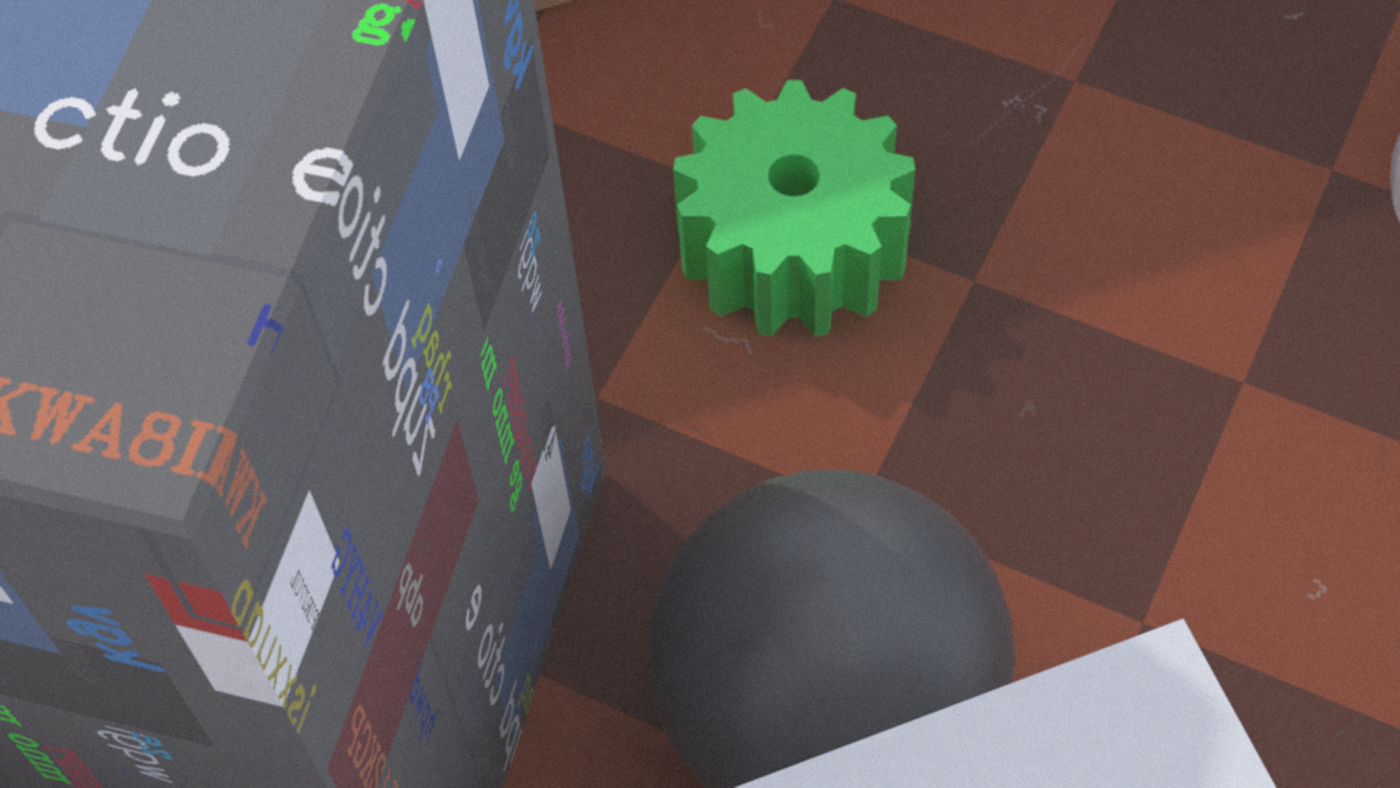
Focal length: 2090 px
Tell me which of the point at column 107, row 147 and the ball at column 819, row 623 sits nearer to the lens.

point at column 107, row 147

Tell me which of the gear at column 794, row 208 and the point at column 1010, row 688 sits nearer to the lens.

point at column 1010, row 688

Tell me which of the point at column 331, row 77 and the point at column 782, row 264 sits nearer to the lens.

point at column 331, row 77

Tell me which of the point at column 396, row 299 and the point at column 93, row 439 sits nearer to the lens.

point at column 93, row 439

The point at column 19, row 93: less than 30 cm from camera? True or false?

true

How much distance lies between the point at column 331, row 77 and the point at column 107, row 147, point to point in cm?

1.7

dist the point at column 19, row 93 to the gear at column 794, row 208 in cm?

12.7

